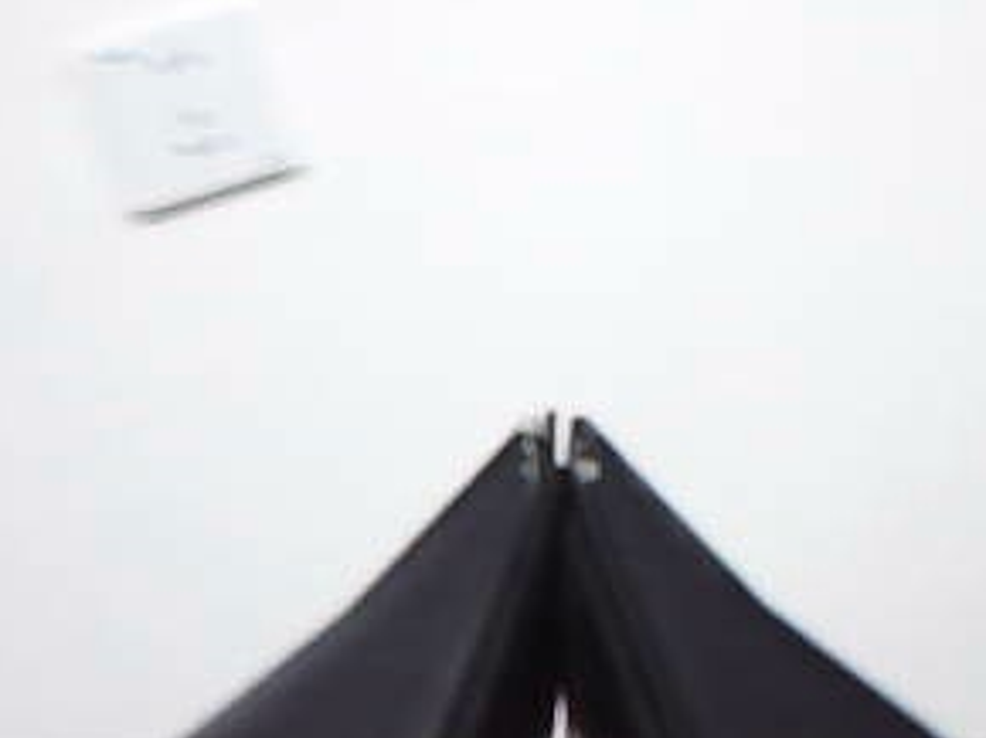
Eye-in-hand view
A puck slides from the wall socket horizontally toward the right border of the image. Will it go over the image's central vertical line?
[A] no
[B] yes
[B] yes

Is there more horizontal room between the wall socket and the right edge of the photo than between it and the left edge?
[A] no
[B] yes
[B] yes

